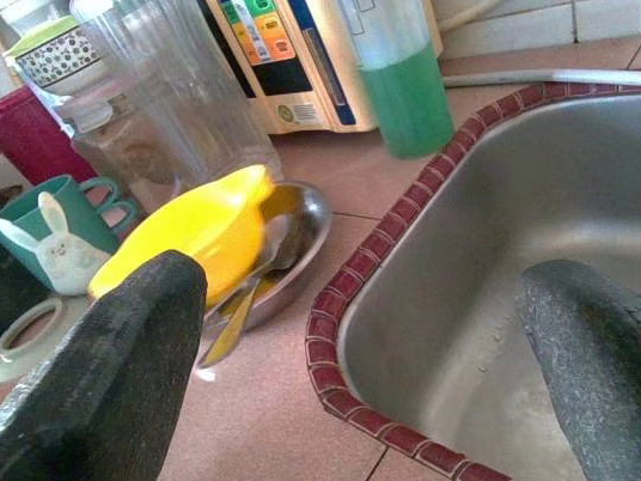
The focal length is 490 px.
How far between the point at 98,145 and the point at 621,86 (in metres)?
0.436

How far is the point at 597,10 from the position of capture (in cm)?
41.1

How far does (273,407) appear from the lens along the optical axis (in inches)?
10.17

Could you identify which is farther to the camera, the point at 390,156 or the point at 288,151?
the point at 288,151

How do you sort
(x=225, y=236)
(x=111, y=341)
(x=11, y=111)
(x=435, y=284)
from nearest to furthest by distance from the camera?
(x=111, y=341)
(x=225, y=236)
(x=435, y=284)
(x=11, y=111)

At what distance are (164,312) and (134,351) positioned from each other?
1.2cm

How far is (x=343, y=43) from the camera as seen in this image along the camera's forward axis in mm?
371

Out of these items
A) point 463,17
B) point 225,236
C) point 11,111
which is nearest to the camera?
point 225,236

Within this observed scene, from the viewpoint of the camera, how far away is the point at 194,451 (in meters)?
0.258

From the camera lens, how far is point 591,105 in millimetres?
376

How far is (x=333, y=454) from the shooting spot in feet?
0.731

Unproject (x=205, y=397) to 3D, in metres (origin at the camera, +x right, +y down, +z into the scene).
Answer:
(-0.068, 0.094, 0.285)

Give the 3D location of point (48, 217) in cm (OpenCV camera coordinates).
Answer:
(-22.6, -1.9, 39.9)

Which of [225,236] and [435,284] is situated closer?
[225,236]

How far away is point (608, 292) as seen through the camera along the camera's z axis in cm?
7.9

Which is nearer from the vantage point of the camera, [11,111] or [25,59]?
[25,59]

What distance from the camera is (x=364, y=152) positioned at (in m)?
0.441

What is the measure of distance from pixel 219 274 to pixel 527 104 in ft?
0.959

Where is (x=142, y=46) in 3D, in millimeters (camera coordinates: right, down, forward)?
(-135, -148, 366)

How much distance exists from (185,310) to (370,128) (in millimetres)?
357

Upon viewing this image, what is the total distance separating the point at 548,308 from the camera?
8.7 cm

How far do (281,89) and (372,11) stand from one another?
0.141 m

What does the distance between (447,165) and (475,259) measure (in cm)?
8.9
